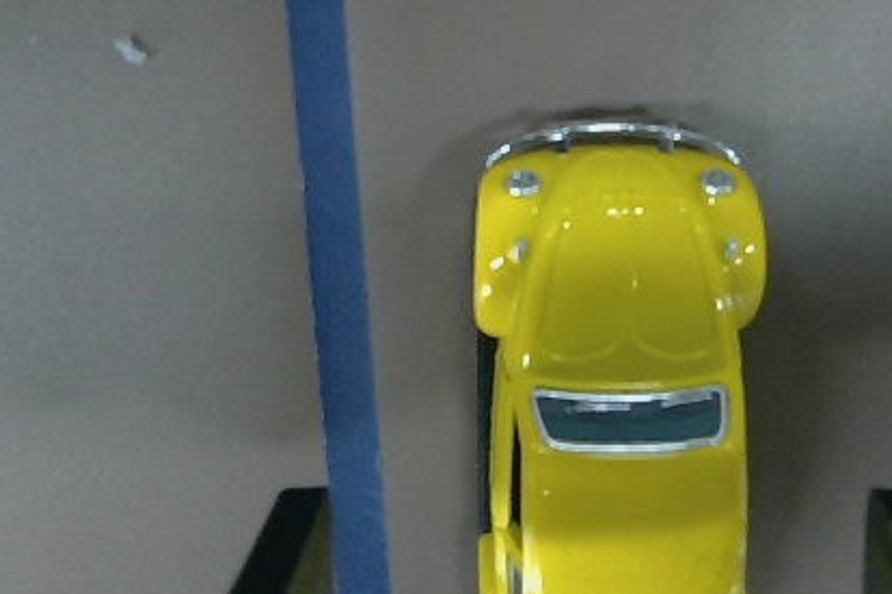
the yellow beetle car at column 618, row 290 lateral displacement (mm; use signs: + is right): 3
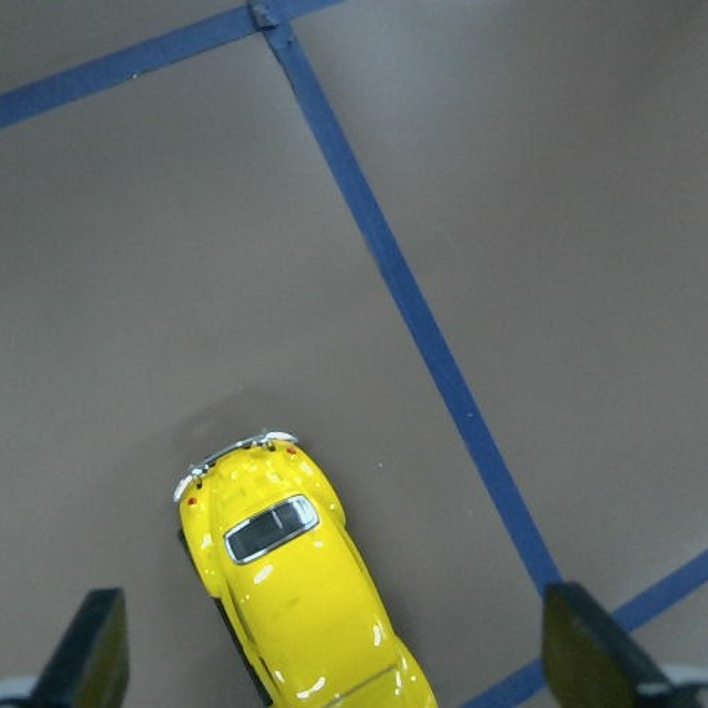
the yellow beetle car at column 267, row 542 lateral displacement (mm; count right as positive): -15
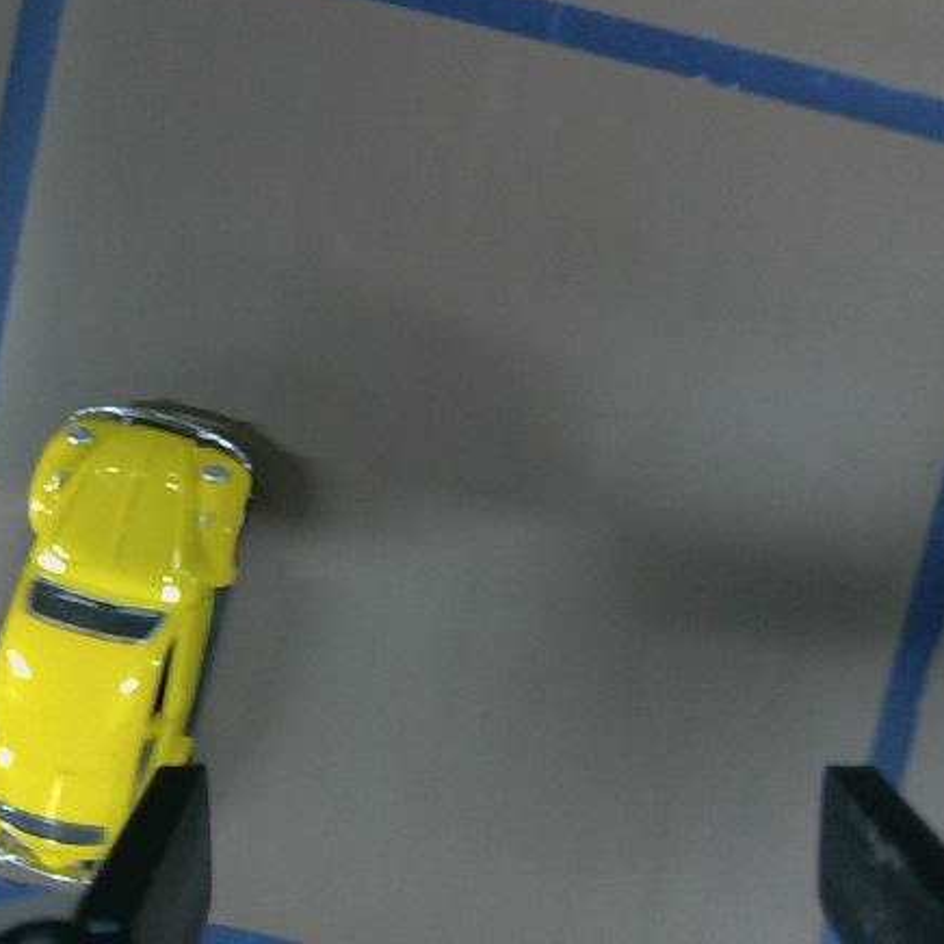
the yellow beetle car at column 143, row 488 lateral displacement (mm; positive means right): -75
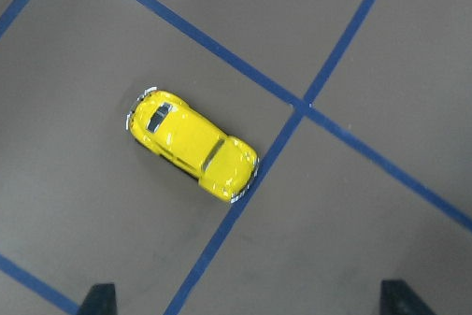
the yellow beetle car at column 162, row 121 lateral displacement (mm; count right as positive): -51
